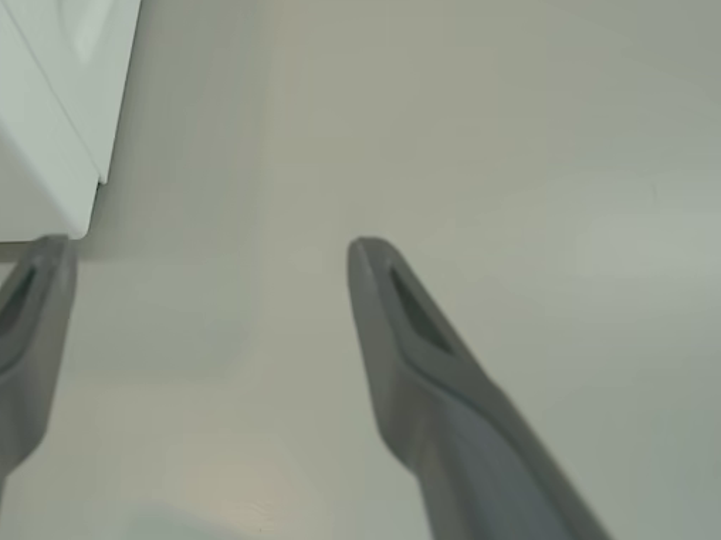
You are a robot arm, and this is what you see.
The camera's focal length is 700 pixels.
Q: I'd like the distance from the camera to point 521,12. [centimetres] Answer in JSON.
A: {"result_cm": 51.8}
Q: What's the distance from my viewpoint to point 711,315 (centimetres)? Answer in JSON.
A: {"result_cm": 39.1}
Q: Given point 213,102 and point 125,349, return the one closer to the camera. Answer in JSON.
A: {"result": "point 125,349"}
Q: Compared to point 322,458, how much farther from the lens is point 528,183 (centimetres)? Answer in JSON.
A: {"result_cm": 8.4}
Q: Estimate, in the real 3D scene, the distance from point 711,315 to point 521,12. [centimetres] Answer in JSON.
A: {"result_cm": 24.3}
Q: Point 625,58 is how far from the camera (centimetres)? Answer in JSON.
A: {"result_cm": 48.8}
